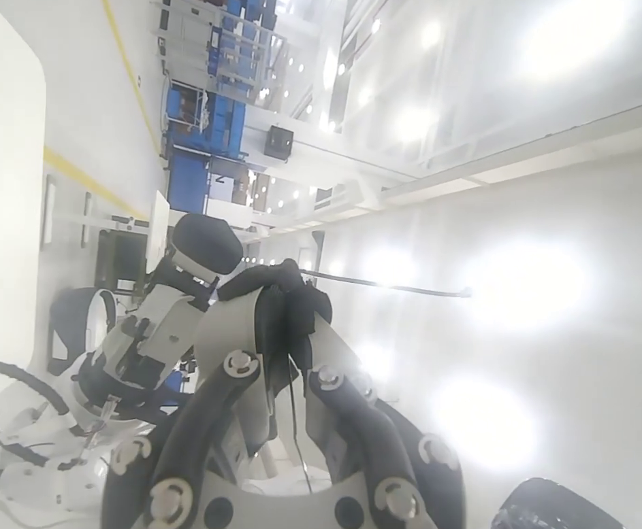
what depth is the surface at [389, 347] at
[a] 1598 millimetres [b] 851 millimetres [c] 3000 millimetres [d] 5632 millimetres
[d]
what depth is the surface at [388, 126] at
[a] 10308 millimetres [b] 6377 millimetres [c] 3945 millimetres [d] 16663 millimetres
[b]
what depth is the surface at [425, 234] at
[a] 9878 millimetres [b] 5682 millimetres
[b]
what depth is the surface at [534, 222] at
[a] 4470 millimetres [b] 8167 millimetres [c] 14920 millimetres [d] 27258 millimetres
[a]
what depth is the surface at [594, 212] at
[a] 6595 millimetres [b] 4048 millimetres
[b]
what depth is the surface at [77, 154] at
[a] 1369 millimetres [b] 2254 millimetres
[b]
